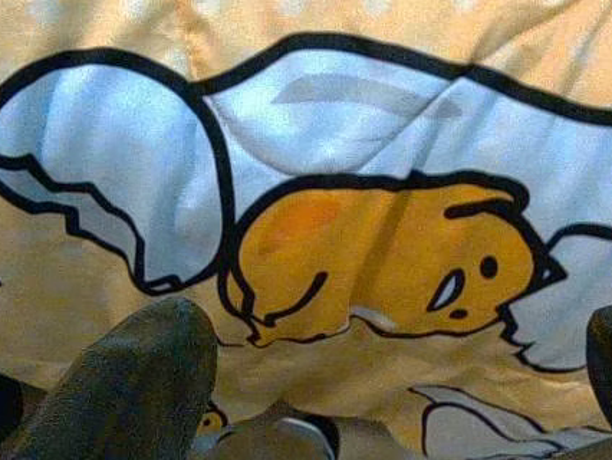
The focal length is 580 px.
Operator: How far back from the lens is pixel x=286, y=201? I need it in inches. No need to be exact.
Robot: It's about 8 inches away.
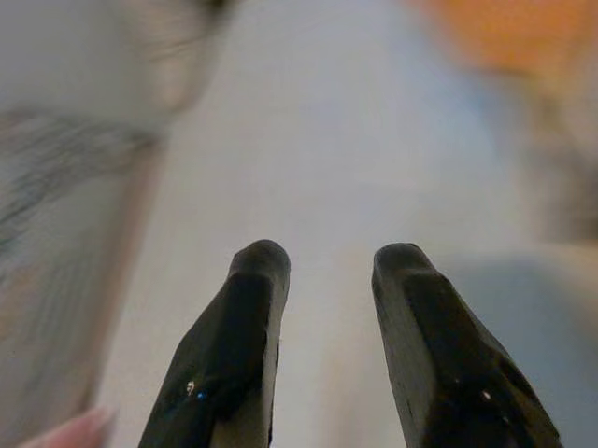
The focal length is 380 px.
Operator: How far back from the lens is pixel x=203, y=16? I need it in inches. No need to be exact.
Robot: It's about 32 inches away.
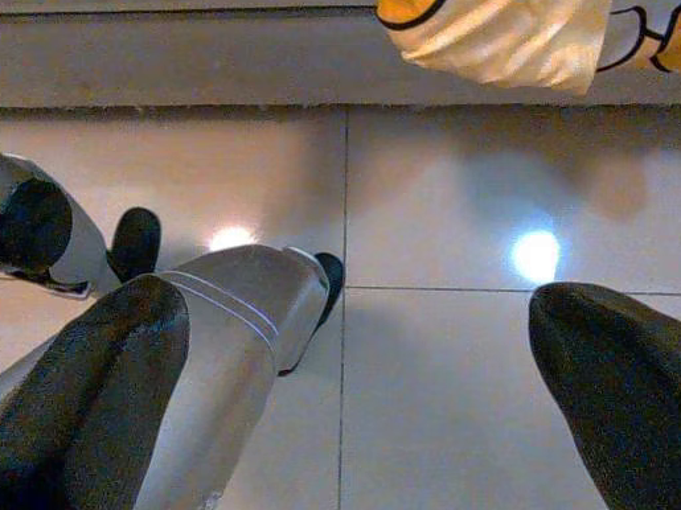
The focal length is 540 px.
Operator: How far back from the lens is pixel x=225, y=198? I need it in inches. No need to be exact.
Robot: It's about 28 inches away.
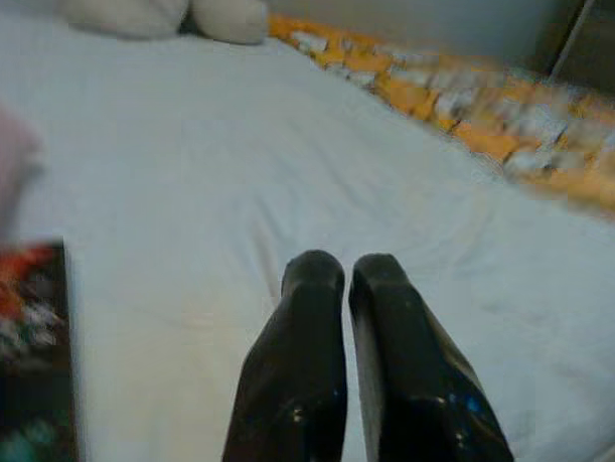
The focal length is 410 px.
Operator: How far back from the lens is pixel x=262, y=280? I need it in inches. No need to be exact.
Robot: It's about 13 inches away.
